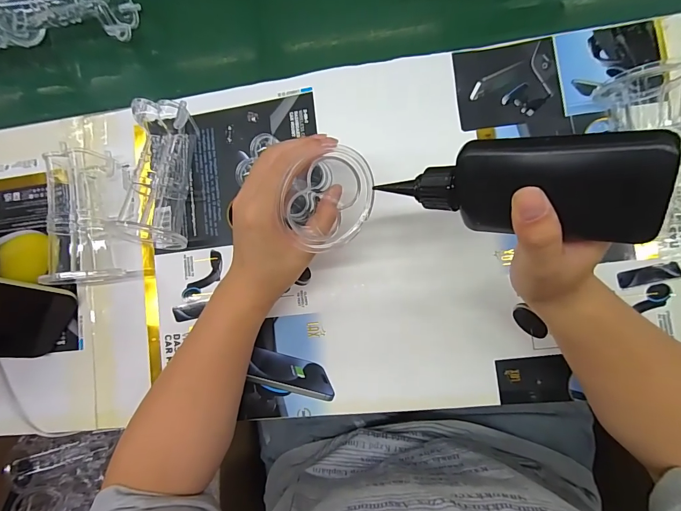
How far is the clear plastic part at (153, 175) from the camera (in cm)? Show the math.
Edges: (170, 100), (156, 249)
Actual size ≈ 14.6 cm
Size in the image = sqrt((170 - 156)^2 + (249 - 100)^2) = 150 px
Focal length ≈ 370 px
Distance = focal length * actual size / size in the image = 370 * 14.6 / 150 = 36.0 cm
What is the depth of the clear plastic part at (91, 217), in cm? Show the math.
Edges: (89, 150), (89, 283)
Actual size ≈ 13.2 cm
Size in the image = 283 - 150 = 133 px
Distance = focal length * actual size / size in the image = 370 * 13.2 / 133 = 36.7 cm
